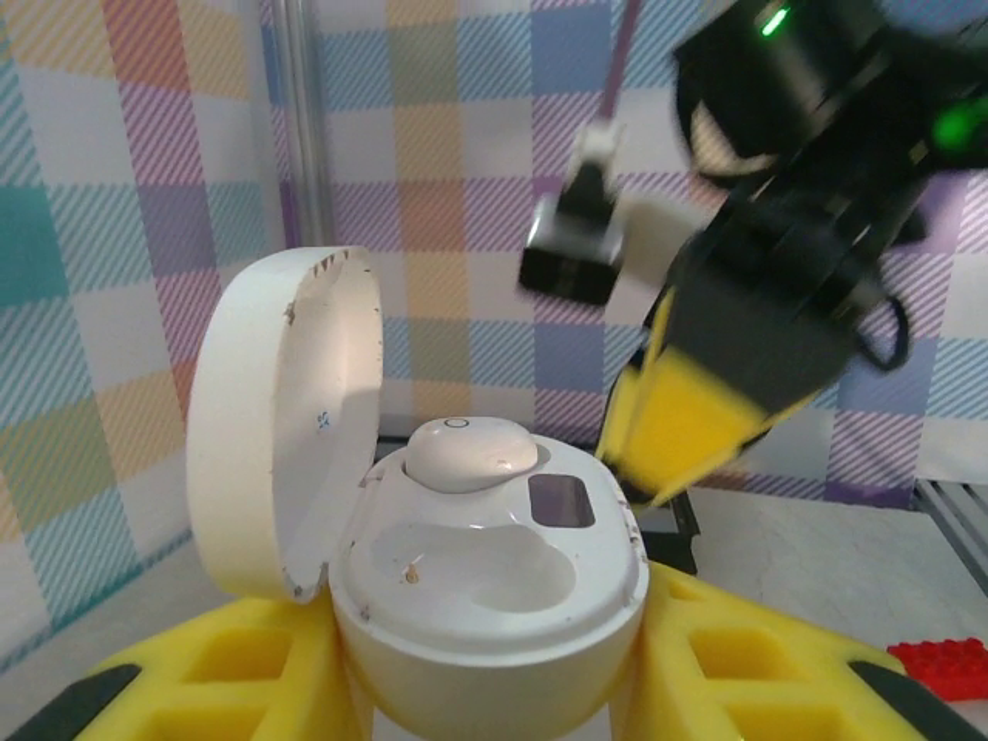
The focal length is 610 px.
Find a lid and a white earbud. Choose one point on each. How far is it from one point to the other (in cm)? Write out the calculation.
Lid: pixel (297, 409), depth ≈ 8.2 cm
White earbud: pixel (460, 454), depth ≈ 8.7 cm
Difference across the image ≈ 2.3 cm
Depth difference = 8.7 - 8.2 = 0.5 cm
Straight-line distance = √(difference across the image² + depth difference²) = √(2.3² + 0.5²) = 2.4 cm
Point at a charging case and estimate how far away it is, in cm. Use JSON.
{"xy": [488, 605], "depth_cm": 6.4}
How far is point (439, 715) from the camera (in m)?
0.063
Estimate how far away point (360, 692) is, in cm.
7.5
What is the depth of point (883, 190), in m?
0.241
